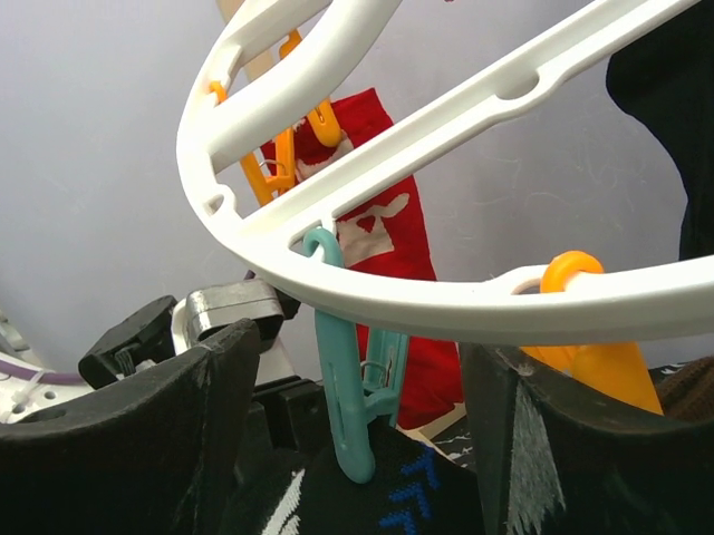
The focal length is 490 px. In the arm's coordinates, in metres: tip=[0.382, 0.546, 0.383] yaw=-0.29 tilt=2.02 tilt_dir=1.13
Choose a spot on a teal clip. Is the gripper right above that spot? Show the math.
Teal clip: at (355, 407)
Where the gripper would land: (383, 400)
Error right in the picture ≈ -0.007 m
Error up in the picture ≈ -0.009 m
Picture right, in the arm's axes = (cos(yaw), sin(yaw)) = (cos(-0.29), sin(-0.29)) = (0.958, -0.286)
Picture up, in the arm's axes = (-sin(yaw), cos(yaw)) = (0.286, 0.958)
Move = error right × picture right + error up × picture up = -0.007 × (0.958, -0.286) + (-0.009) × (0.286, 0.958) = (-0.009, -0.007) m
Goal = tip + move = (0.382, 0.546) + (-0.009, -0.007) = (0.373, 0.539) m
Length of the move = √((-0.009)² + (-0.007)²) = 0.011 m
Lined up (within 0.02 m)? 0.011 < 0.02, so yes
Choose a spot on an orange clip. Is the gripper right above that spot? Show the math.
Orange clip: at (326, 127)
Where the gripper would land: (383, 400)
Error right in the picture ≈ -0.005 m
Error up in the picture ≈ 0.143 m
Picture right, in the arm's axes = (cos(yaw), sin(yaw)) = (cos(-0.29), sin(-0.29)) = (0.958, -0.286)
Picture up, in the arm's axes = (-sin(yaw), cos(yaw)) = (0.286, 0.958)
Move = error right × picture right + error up × picture up = -0.005 × (0.958, -0.286) + 0.143 × (0.286, 0.958) = (0.036, 0.138) m
Goal = tip + move = (0.382, 0.546) + (0.036, 0.138) = (0.418, 0.684) m
Length of the move = √(0.036² + 0.138²) = 0.143 m
Lined up (within 0.02 m)? 0.143 ≥ 0.02, so no
